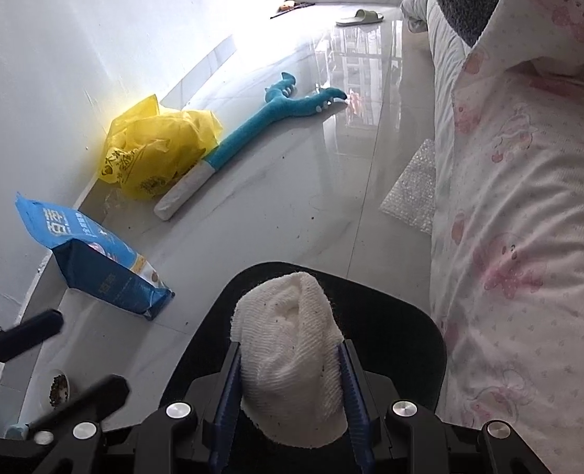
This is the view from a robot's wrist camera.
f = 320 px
quick check: point (494, 65) or point (93, 117) closer to cam?
=> point (494, 65)
Which has the larger distance to the camera, point (352, 289) or point (75, 176)?
=> point (75, 176)
distance from camera to point (277, 212)? Give it in centimeters.
=> 72.0
